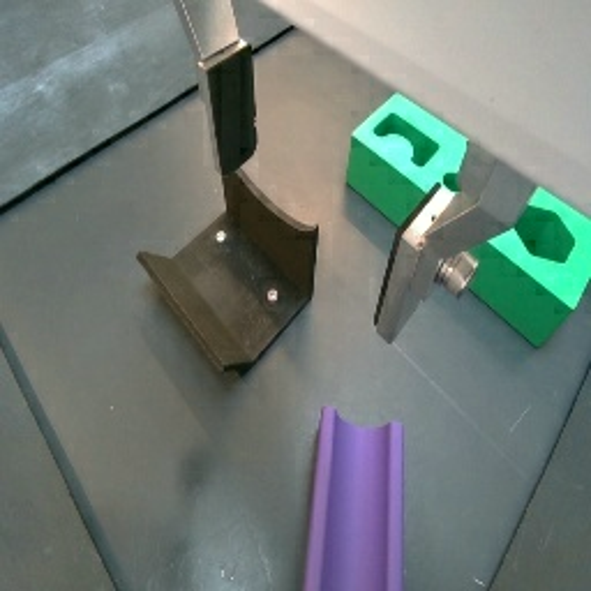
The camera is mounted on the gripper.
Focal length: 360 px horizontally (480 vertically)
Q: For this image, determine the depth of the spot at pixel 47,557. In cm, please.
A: About 22.3 centimeters
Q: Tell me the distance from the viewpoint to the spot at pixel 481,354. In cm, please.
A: About 31.9 centimeters
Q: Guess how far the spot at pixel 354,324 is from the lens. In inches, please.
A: About 13.0 inches
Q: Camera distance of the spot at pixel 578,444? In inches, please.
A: About 10.5 inches
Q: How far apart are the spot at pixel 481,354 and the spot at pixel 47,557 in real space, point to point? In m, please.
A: About 0.347 meters
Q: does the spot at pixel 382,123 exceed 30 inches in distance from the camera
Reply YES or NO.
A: NO
